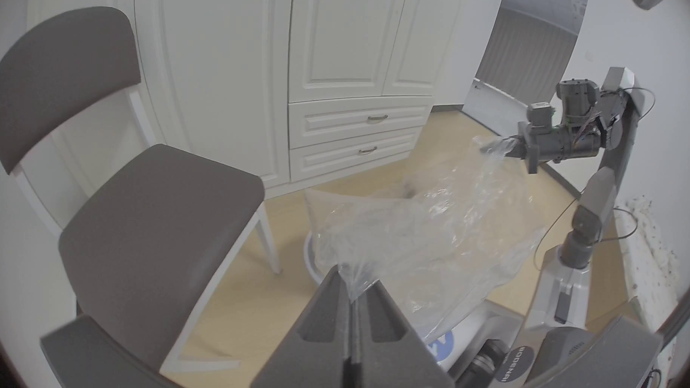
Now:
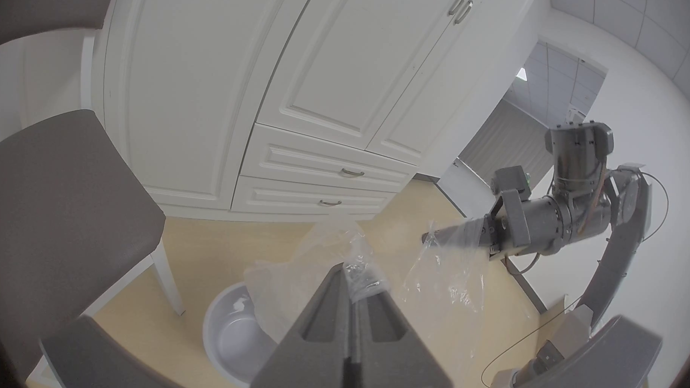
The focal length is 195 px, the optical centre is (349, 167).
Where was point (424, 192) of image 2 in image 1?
[451, 121]
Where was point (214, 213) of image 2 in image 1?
[278, 190]
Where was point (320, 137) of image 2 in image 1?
[341, 97]
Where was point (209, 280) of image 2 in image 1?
[293, 240]
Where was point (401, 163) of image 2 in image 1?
[418, 98]
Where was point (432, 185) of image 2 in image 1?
[457, 113]
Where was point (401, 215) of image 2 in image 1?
[435, 147]
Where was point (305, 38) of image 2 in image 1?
[302, 24]
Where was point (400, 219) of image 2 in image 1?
[435, 150]
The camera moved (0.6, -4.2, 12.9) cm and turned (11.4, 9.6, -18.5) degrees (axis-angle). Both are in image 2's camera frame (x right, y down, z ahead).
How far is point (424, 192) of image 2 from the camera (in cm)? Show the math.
Match in image 1: (451, 121)
Lens distortion: too large to triangulate
Depth by eye ≈ 205.1 cm
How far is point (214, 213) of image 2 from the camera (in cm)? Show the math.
Match in image 1: (278, 190)
Lens distortion: too large to triangulate
Depth by eye ≈ 61.3 cm
